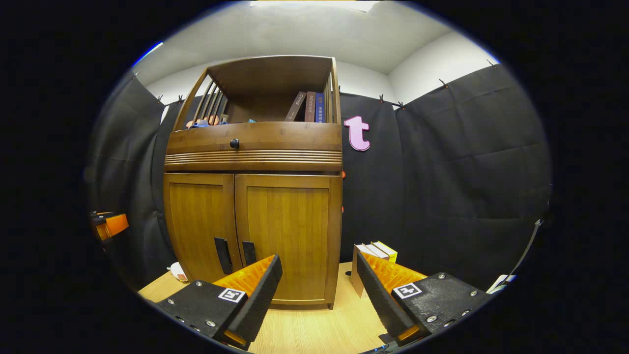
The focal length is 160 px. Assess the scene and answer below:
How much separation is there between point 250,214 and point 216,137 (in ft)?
0.905

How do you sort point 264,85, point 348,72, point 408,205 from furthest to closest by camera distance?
point 348,72
point 408,205
point 264,85

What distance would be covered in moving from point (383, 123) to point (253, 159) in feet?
3.815

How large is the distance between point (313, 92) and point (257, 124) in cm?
45.8

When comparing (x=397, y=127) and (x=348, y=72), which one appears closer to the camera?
(x=397, y=127)

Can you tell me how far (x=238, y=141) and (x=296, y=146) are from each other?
16.3 cm

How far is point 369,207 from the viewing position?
106.2 centimetres

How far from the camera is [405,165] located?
1125mm

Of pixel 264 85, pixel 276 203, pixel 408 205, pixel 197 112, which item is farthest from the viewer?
pixel 408 205

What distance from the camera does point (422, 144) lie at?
3.176 feet

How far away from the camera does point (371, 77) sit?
7.084 feet

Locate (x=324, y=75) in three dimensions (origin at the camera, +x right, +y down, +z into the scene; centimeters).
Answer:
(4.0, -63.2, 66.3)

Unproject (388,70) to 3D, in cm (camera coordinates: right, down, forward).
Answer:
(142.9, -247.9, 211.4)

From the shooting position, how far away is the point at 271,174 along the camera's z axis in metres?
0.402

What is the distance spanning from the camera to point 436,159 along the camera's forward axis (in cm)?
83.3

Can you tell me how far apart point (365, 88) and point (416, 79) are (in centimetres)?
90.5

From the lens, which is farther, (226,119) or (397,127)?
(397,127)

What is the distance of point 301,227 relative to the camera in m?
0.410

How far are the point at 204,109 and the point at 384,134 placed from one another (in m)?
1.257

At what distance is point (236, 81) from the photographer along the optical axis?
2.141 feet

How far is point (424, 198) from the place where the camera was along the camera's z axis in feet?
2.994

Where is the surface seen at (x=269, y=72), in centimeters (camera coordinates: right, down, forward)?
(-25.0, -65.0, 61.4)

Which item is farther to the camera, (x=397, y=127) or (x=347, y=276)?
(x=397, y=127)
